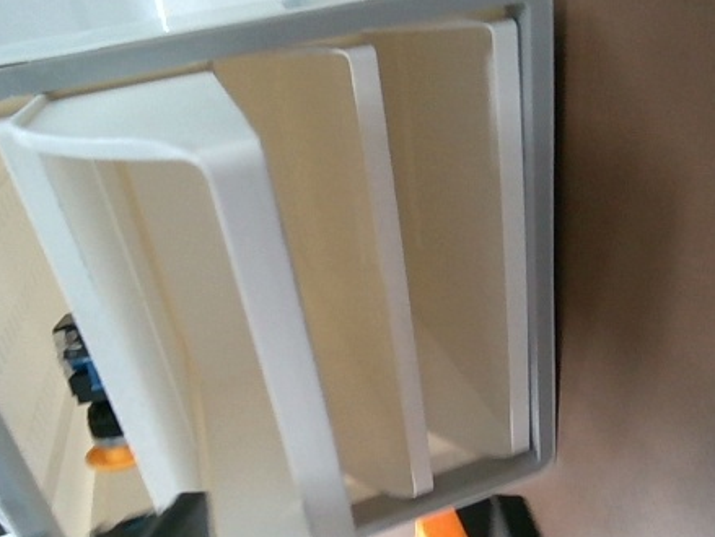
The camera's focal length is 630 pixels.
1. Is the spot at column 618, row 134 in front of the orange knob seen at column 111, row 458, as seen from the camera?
yep
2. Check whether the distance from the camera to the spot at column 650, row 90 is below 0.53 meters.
yep
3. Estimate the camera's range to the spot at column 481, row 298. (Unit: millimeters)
I'd estimate 382 millimeters.
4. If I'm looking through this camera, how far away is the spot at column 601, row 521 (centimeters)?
Close to 34.3 centimeters.
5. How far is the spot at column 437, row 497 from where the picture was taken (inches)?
Roughly 14.5 inches from the viewpoint.
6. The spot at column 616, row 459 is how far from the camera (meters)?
0.315 meters or so.
